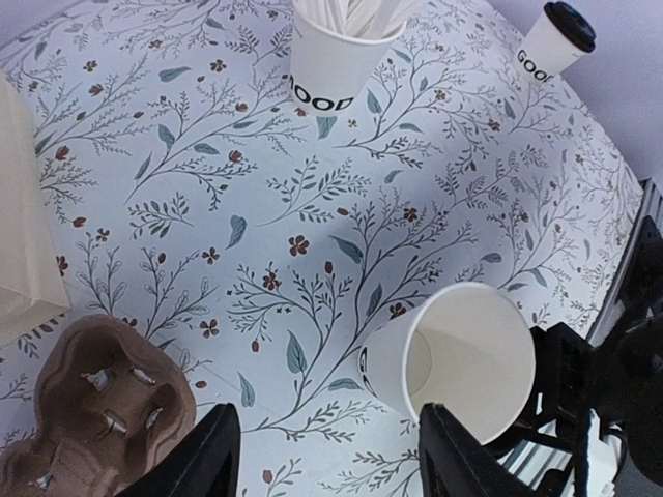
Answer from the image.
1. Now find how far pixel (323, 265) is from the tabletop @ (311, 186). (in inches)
2.7 in.
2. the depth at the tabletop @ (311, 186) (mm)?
293 mm.
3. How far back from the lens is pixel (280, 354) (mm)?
249 mm.
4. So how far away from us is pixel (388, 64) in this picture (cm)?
36.0 cm.
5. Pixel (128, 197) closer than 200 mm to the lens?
No.
